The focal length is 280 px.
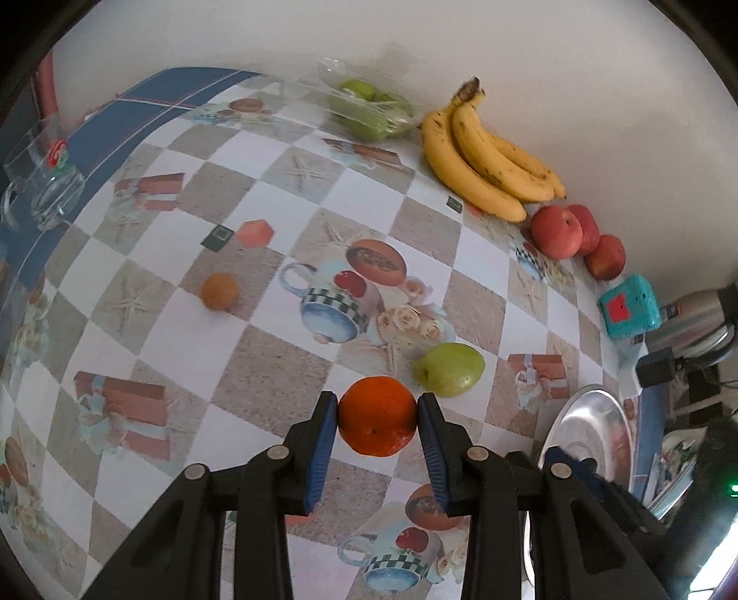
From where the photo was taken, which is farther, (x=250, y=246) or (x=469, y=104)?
(x=469, y=104)

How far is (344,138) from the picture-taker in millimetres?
287

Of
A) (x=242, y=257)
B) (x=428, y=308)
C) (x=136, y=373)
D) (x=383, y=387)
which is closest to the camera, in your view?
(x=383, y=387)

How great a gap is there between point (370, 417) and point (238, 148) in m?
0.287

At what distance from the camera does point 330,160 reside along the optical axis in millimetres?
258

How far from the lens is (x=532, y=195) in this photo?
0.278 m

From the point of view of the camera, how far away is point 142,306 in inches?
6.35

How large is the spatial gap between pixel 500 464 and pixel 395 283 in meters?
0.180

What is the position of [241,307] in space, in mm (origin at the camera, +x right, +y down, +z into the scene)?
(-96, -13, 188)

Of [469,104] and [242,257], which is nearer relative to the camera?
[242,257]

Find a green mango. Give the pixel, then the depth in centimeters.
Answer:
(450,369), 18.3 centimeters

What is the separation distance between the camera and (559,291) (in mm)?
305

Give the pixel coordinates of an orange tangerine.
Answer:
[377, 417]

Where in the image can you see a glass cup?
(46, 185)

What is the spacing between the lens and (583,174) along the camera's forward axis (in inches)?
12.17

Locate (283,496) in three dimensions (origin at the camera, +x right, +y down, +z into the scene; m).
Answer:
(-0.024, 0.046, 0.063)

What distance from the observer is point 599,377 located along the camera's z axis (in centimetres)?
28.5

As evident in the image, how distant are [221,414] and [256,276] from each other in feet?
0.338

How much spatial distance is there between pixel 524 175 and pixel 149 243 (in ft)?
1.286

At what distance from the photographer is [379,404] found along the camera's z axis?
0.112 metres
